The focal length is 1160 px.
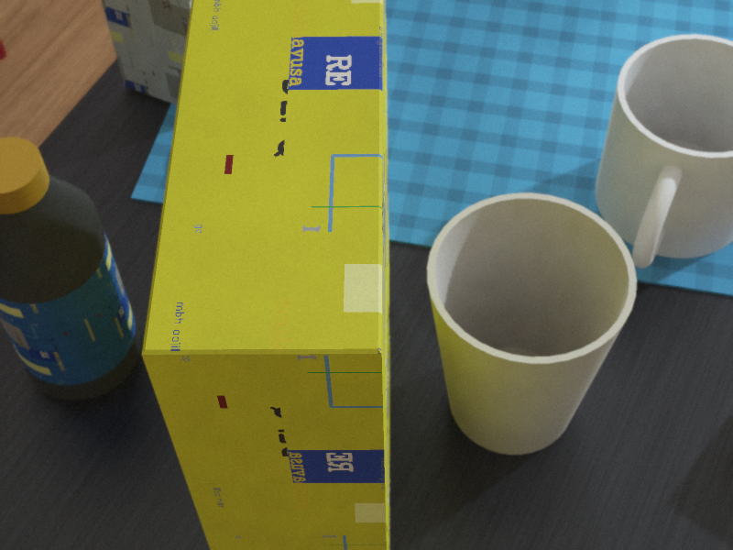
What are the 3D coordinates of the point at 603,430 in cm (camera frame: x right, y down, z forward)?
(11.3, 7.4, 55.1)

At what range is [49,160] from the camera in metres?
0.657

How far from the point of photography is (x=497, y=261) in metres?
0.526

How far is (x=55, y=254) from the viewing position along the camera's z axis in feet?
1.589

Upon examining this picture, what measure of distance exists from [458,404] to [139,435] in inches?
6.08

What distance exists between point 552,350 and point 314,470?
10.84 inches

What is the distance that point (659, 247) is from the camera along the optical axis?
0.601 metres

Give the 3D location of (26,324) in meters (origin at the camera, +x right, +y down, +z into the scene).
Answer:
(-0.151, 0.022, 0.512)

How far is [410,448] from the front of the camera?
54.7cm

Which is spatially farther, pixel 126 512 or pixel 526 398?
pixel 126 512

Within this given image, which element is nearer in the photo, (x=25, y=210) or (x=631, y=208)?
(x=25, y=210)

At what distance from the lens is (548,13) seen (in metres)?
0.714

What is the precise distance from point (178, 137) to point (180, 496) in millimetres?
280

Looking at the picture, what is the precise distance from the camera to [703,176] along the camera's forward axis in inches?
21.69

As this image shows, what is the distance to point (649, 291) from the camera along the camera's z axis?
0.596m

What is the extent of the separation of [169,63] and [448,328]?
271mm

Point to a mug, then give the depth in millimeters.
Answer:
(640, 163), 564 millimeters

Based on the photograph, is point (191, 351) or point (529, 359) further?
point (529, 359)
